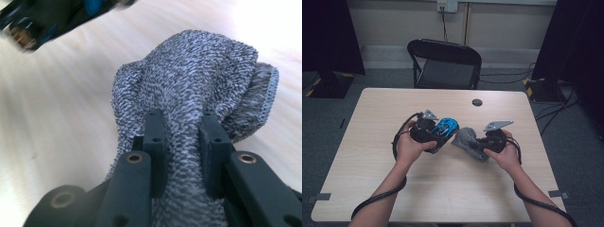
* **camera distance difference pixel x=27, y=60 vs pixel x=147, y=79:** 15.9 cm
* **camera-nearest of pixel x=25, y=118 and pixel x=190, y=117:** Pixel x=190, y=117
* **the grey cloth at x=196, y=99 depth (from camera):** 9.1 cm
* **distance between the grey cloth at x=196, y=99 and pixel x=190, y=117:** 0.8 cm
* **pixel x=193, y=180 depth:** 7.7 cm
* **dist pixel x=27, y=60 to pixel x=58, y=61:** 5.0 cm
